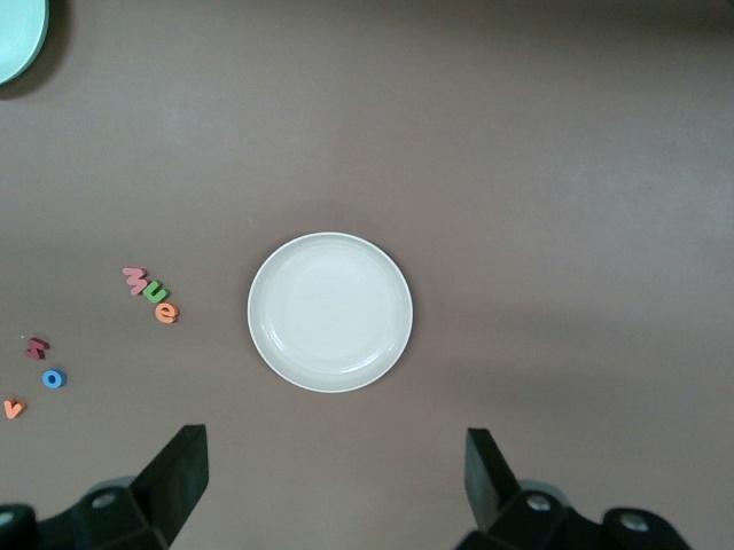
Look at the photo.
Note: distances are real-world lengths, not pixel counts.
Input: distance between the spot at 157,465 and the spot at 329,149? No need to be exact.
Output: Approximately 45cm
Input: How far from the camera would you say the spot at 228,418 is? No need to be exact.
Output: Approximately 59cm
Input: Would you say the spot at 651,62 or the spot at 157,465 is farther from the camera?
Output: The spot at 651,62
